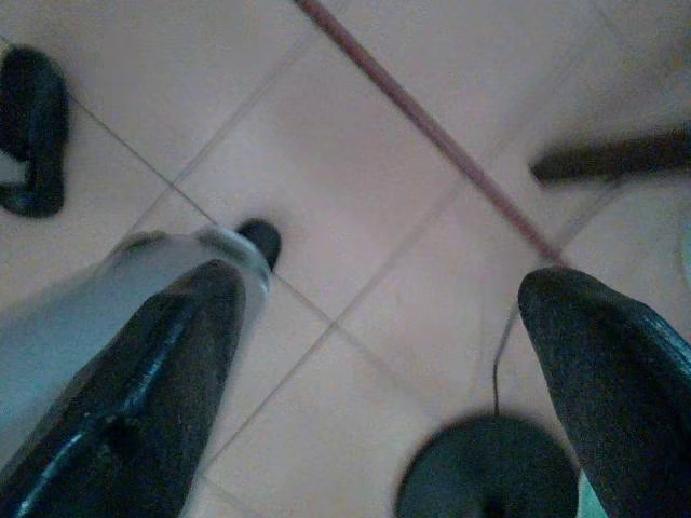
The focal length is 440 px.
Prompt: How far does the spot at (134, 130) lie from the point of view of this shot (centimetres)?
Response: I'd say 56.8 cm.

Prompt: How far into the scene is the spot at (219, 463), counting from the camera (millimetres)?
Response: Looks like 643 mm.

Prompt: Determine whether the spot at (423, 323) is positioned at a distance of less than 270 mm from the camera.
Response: No.

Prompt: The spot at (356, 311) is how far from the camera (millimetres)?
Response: About 645 mm from the camera.

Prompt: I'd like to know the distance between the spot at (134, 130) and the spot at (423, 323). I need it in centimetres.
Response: Roughly 48.2 cm.

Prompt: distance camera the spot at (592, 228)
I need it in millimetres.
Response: The depth is 666 mm.

